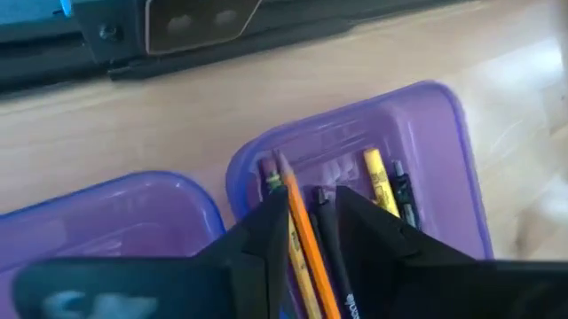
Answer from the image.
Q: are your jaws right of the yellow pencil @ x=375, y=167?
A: No
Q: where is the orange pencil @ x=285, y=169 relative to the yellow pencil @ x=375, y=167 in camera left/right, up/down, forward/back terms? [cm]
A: 5.3 cm to the left / 0.1 cm down / 2.2 cm back
